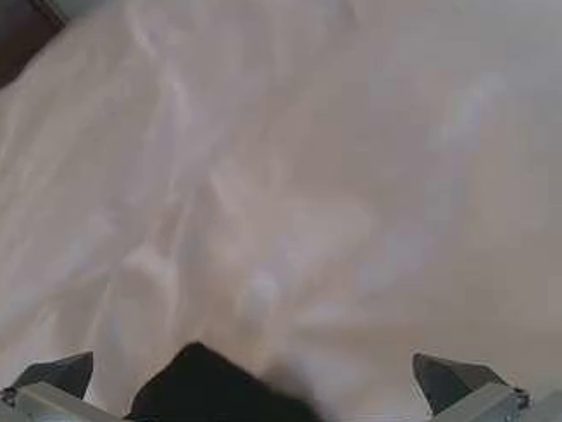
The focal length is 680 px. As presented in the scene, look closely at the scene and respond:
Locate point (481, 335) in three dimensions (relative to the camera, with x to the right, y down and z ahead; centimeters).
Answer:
(7.5, 4.7, 26.0)

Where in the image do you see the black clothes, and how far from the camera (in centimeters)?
(206, 390), 29.6 centimeters

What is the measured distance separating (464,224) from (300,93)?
0.724 ft

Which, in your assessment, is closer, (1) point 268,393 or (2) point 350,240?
(1) point 268,393

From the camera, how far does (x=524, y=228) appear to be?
0.914 ft

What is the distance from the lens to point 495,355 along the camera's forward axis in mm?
250

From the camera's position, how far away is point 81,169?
26.53 inches

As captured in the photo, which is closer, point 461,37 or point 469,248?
point 469,248

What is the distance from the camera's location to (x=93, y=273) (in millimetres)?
512

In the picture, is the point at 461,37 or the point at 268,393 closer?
the point at 268,393

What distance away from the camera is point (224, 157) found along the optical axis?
51.9 cm

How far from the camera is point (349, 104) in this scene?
0.420 meters

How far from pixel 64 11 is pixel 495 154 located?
3.392 meters

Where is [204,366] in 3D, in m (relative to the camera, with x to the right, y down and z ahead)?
(-0.036, 0.072, 0.311)

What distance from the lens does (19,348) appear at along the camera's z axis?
48.2 centimetres

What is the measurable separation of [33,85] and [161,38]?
517 millimetres

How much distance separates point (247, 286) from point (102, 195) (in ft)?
0.897

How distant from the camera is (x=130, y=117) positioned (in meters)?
0.707
